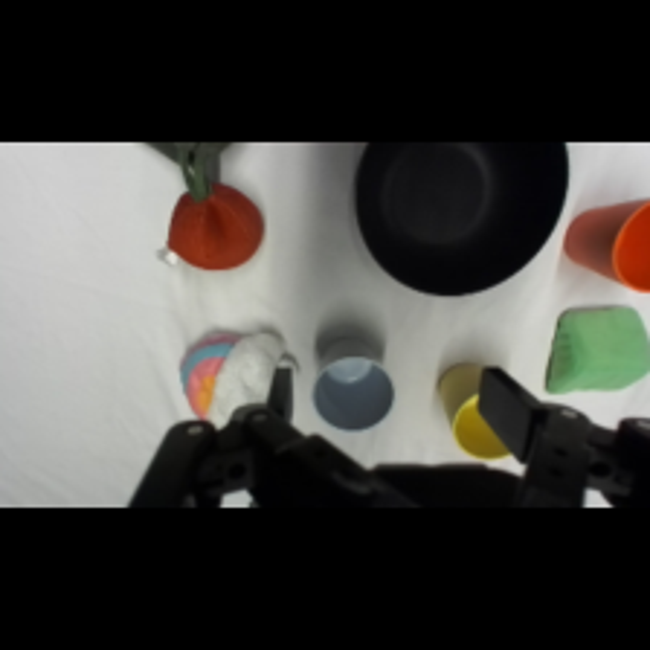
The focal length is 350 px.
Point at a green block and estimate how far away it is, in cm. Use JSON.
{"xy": [607, 349], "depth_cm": 35.8}
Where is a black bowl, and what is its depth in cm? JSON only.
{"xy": [442, 219], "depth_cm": 35.8}
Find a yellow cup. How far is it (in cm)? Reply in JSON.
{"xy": [459, 390], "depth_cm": 35.4}
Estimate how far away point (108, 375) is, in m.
0.423
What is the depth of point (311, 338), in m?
0.403
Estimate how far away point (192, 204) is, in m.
0.323
